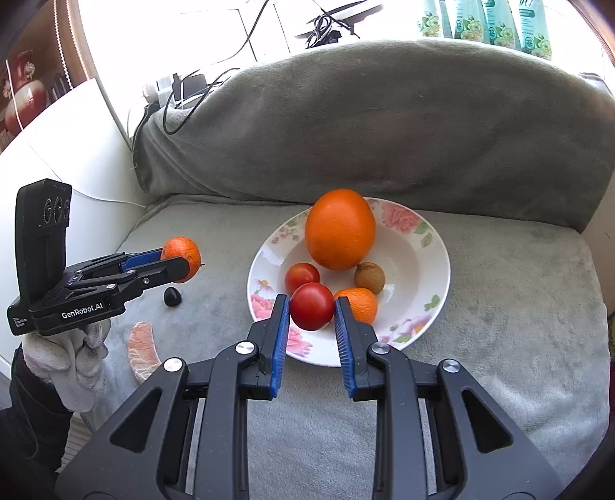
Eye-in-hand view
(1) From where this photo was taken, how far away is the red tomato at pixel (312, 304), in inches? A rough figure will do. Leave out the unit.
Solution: 4
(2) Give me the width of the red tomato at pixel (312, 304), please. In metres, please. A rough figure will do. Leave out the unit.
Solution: 0.02
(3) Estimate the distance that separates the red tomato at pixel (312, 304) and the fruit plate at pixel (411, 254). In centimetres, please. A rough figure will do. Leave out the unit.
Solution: 13
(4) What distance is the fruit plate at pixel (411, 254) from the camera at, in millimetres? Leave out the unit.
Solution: 205
